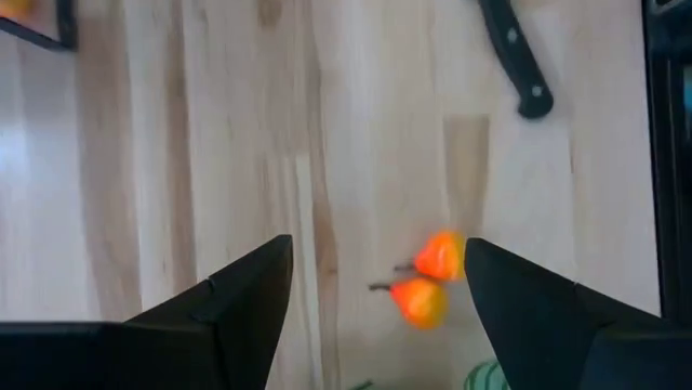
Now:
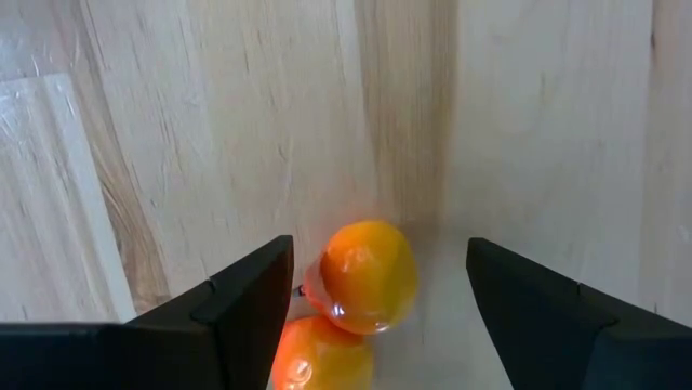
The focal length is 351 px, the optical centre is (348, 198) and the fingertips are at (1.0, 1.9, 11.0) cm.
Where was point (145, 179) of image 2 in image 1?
[336, 207]
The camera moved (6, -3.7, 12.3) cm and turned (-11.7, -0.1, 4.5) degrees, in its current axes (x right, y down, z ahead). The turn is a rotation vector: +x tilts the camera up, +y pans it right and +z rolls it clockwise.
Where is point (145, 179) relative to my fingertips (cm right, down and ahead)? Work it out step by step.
Same point in image 1: (336, 207)
Lens distortion: small
With the camera's turn undone = (336, 207) rotated by (11.7, 0.1, -4.5) degrees = (334, 136)
Shift in x = 334 - 145 = 189 px
Pixels from centre = 334 - 348 = -14 px
Depth = (focal length * move right - pixels from centre * move ahead) / shift = (351 * 6 - (-14) * 12.3) / 189 = (2106 - (-172.2)) / 189 = 2278.2 / 189 = 12.1 cm
Right of the camera = (x - centre x) * depth / focal length = (145 - 348) * 12.1 / 351 = -7.0 cm
Down from the camera = (y - centre y) * depth / focal length = (179 - 198) * 12.1 / 351 = -0.7 cm
Offset = (right, down, depth) - fingertips = (-7.0, -0.7, 12.1) - (1.0, 1.9, 11.0) = (-8.0, -2.6, 1.1) cm
Between the fingers? no
